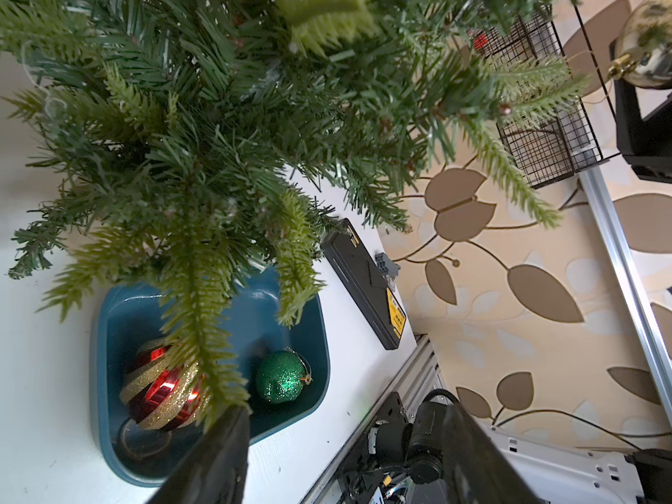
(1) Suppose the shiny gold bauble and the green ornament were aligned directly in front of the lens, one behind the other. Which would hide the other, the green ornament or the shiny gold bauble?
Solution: The shiny gold bauble
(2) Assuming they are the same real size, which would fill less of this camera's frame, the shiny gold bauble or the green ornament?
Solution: The green ornament
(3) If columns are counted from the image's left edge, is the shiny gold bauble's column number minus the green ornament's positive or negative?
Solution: Positive
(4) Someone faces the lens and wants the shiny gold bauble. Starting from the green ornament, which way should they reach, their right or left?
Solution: Left
